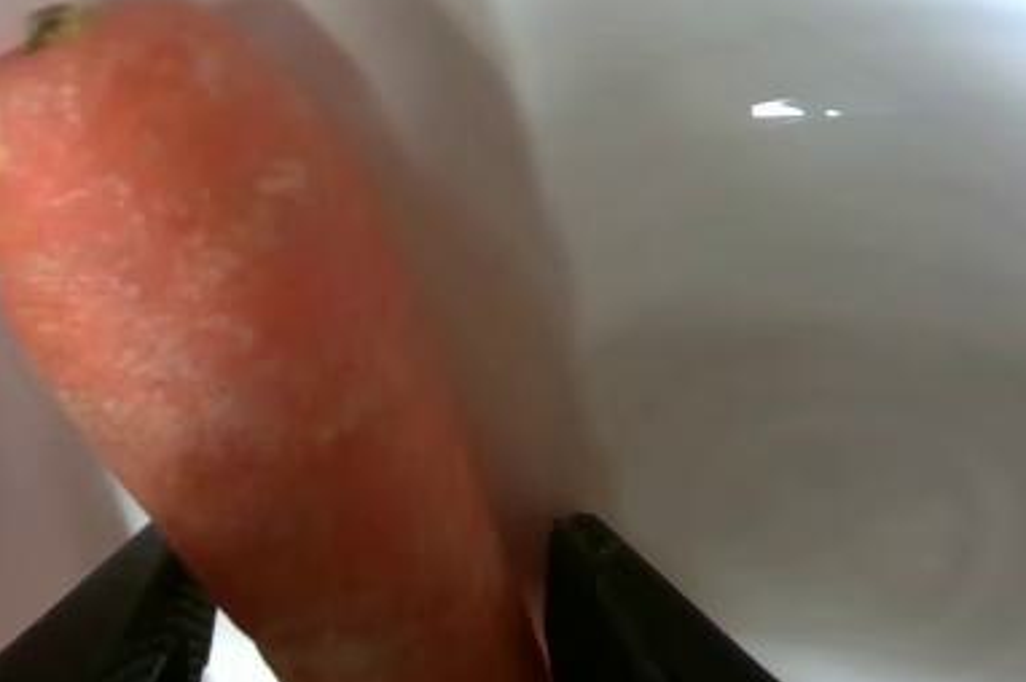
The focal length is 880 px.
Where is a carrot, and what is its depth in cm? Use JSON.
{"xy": [186, 245], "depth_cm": 5.9}
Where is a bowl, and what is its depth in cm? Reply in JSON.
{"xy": [807, 189], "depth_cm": 8.2}
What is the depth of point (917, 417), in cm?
8.7
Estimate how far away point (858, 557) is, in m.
0.09
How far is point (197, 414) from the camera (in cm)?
6.2
